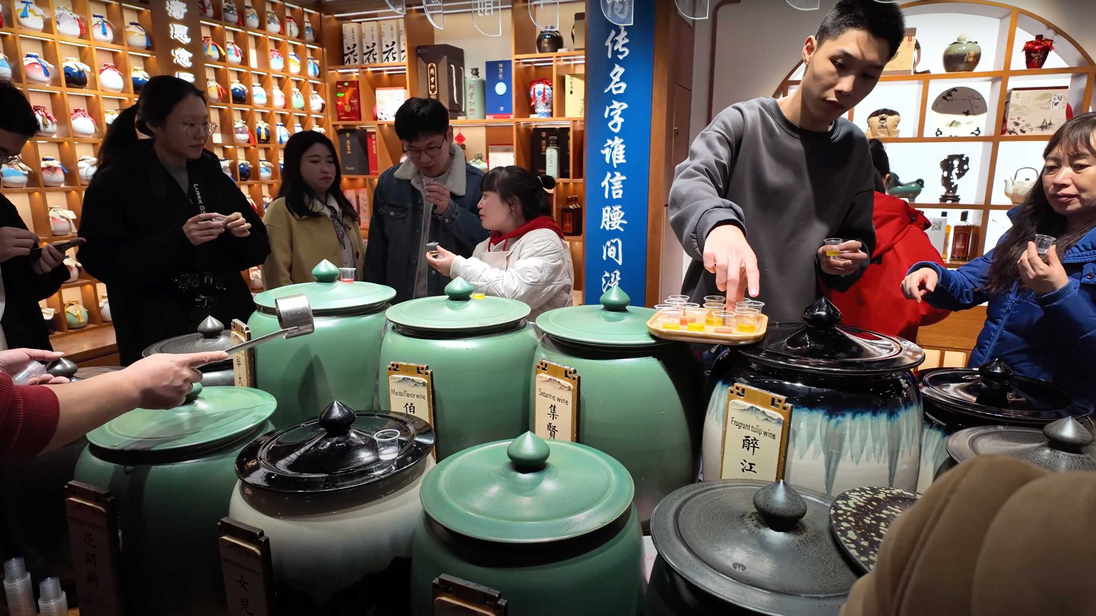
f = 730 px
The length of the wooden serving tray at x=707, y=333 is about 0.28 m.
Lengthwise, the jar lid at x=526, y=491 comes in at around 0.40 m.
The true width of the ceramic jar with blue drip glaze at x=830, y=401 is 0.46 m.
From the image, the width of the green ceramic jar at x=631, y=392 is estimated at 0.44 m.
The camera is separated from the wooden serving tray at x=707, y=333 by 1.73 m.
